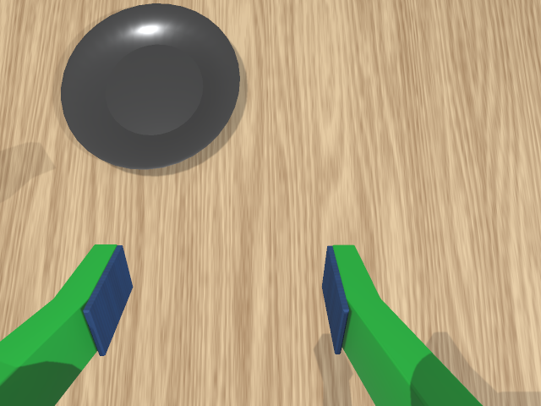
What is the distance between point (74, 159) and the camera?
0.327 meters

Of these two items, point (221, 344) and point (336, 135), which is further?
point (336, 135)

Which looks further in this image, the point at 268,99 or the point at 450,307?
the point at 268,99

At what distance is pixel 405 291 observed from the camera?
294 mm

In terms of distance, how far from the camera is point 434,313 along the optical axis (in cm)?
28.9

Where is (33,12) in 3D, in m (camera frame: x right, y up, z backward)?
(-0.234, 0.188, -0.359)

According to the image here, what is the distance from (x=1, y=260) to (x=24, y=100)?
0.487 ft

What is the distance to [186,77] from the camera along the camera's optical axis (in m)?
0.334

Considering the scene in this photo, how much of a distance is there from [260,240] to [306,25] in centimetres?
20.7

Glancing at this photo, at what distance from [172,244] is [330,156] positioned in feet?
0.510

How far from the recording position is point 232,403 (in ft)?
0.926

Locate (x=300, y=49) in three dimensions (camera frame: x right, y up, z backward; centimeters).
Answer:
(2.8, 14.3, -34.0)

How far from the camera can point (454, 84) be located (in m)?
0.327

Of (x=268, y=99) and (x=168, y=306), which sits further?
(x=268, y=99)

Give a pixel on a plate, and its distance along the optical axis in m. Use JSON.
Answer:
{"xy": [150, 86], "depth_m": 0.334}

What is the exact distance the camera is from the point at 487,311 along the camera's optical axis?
288 mm

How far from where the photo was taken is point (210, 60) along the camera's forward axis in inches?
12.99

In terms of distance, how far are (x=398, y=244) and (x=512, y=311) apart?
0.100 m
